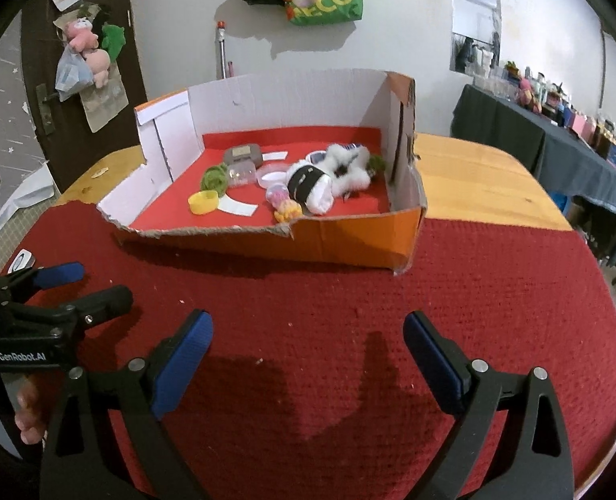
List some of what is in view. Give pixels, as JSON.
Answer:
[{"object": "dark cloth", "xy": [528, 132]}, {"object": "green bag", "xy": [324, 5]}]

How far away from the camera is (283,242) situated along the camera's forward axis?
0.146 metres

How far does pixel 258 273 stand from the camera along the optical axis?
173 millimetres

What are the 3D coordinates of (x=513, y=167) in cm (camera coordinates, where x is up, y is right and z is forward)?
(13.6, 34.6, 29.2)

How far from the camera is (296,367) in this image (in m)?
0.125

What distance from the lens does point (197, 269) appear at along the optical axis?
17.8 cm

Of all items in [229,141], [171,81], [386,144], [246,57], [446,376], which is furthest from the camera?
[171,81]

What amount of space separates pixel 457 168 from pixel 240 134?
0.999 feet

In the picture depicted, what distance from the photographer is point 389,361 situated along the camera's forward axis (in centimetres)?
12.3

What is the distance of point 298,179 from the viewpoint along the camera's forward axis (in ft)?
0.687

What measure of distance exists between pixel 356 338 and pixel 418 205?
0.280 feet

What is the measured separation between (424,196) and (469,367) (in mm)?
101

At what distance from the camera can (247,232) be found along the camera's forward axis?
0.134m

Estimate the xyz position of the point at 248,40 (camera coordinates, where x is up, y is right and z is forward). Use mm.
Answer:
(1038, -295, 875)

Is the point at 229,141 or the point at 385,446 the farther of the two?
the point at 229,141

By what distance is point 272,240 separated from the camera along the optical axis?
0.144 m

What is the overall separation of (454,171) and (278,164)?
0.746 ft

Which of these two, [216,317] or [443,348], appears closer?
[443,348]
